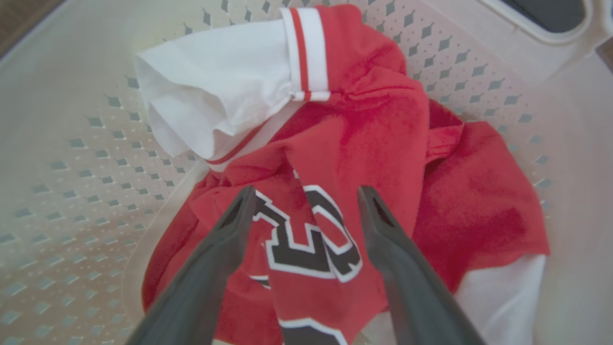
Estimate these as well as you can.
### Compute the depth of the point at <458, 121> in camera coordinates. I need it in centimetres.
16 centimetres

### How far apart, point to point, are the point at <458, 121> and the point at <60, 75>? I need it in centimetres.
20 centimetres

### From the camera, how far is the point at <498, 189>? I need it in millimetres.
125 millimetres

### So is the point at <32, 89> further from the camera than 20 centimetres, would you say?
nope

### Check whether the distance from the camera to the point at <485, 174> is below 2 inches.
nope

